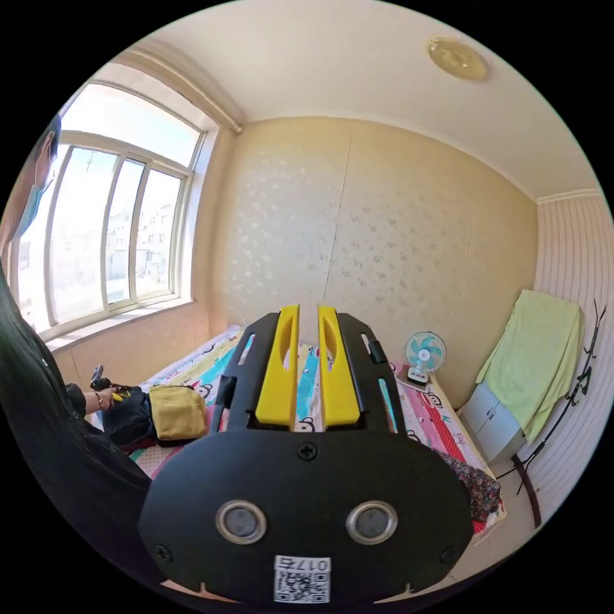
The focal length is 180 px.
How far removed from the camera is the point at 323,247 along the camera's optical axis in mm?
1543

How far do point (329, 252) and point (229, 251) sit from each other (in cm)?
106.4

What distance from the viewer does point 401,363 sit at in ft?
5.30

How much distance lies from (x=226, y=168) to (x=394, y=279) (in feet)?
7.17

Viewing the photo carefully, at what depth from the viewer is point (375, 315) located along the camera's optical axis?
1.58m

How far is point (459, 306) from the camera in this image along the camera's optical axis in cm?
138.2

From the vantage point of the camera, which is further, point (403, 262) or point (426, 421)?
point (403, 262)

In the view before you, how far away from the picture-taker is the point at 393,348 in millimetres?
1614

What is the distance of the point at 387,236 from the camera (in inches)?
55.36

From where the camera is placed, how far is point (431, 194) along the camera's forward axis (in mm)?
1213

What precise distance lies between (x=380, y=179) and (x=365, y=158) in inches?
10.16

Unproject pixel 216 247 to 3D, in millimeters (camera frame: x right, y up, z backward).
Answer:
(-1022, 720, -1775)

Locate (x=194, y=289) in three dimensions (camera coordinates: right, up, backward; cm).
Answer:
(-122.6, 25.0, -170.8)

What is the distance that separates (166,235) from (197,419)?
1.76 metres

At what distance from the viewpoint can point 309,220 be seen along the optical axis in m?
1.51

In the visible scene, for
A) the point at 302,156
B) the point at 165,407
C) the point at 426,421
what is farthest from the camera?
the point at 302,156

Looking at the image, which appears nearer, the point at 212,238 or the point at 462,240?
the point at 462,240

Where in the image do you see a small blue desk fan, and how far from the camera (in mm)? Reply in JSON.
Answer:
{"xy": [423, 355], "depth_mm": 1331}
